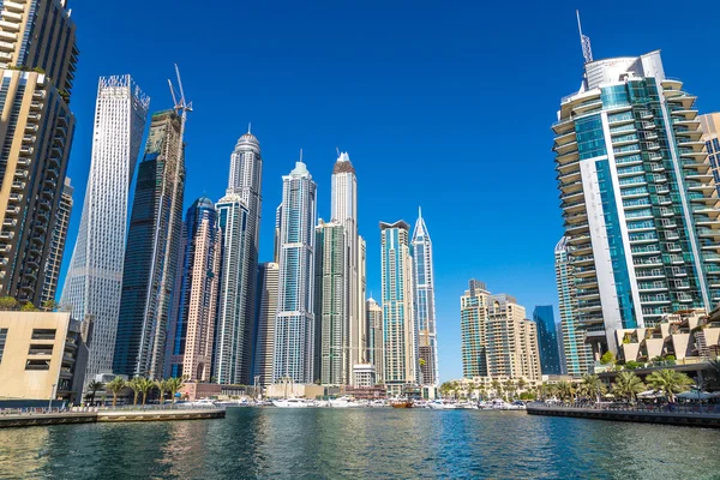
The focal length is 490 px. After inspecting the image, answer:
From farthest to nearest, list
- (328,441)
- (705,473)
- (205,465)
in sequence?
(328,441)
(205,465)
(705,473)

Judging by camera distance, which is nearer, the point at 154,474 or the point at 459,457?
the point at 154,474

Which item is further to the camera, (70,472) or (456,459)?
(456,459)

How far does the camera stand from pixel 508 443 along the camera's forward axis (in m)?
71.2

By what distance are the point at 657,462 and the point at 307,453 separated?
38.6m

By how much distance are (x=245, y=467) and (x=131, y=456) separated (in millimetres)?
14191

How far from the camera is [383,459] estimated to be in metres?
56.8

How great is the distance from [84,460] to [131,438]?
72.9 ft

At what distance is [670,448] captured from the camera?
53.9 meters

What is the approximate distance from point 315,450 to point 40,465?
3130cm

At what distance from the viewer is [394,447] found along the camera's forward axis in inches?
2751

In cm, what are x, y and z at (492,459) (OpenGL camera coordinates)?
(1512, -2497, -5622)

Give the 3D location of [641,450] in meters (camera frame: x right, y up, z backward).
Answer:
(30.74, -23.01, -53.88)

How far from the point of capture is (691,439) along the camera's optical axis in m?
58.8

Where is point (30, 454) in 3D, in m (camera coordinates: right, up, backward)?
(-35.15, -22.86, -52.62)

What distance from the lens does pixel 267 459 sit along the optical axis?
56.6 meters

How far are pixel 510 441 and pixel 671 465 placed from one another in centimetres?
3178

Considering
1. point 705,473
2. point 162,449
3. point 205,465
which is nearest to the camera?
point 705,473

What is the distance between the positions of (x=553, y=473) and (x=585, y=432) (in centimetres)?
3702

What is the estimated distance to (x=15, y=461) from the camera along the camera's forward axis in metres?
48.0

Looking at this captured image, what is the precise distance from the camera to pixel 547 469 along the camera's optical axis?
47562 millimetres

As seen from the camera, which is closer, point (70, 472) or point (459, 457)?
point (70, 472)

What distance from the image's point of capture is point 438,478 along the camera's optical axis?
44531 millimetres
